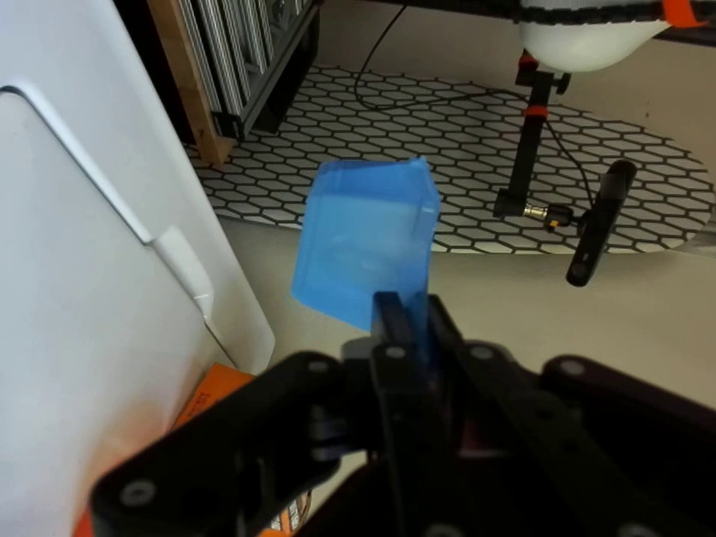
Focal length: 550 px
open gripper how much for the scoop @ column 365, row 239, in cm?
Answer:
That'd be about 4.4 centimetres.
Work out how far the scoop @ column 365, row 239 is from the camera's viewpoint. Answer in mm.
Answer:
Around 177 millimetres.
